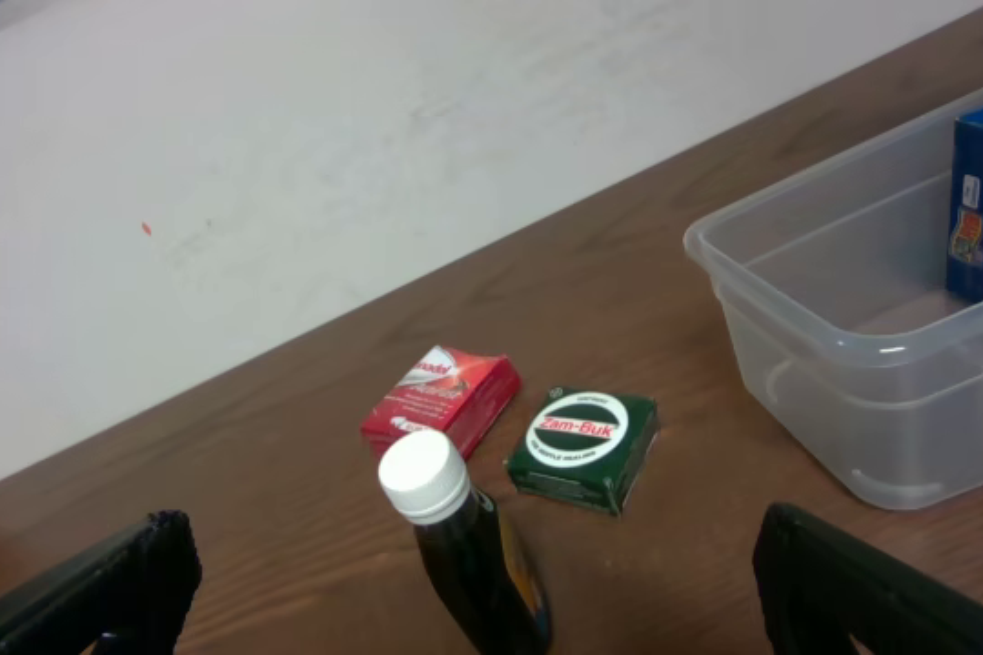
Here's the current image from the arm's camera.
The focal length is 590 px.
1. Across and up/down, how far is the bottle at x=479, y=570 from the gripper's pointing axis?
0.3 inches to the right, 4.2 inches down
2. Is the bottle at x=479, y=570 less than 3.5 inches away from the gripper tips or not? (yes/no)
No
